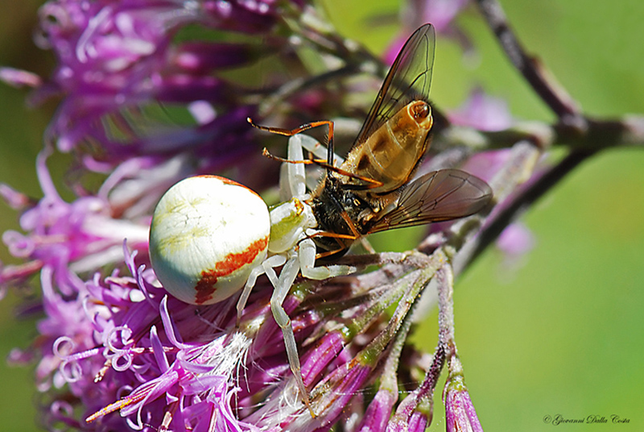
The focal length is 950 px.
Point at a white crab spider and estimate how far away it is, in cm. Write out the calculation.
Location: (239, 243)
Edges: (152, 226), (352, 269)
Size in the image = √((352 - 152)² + (269 - 226)²) = 205 px
Real size ≈ 1.3 cm
Distance = focal length × real size / size in the image = 950 × 1.3 / 205 = 6.0 cm
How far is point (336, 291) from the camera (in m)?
0.065
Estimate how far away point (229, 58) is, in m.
0.085
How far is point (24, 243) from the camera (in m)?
0.081
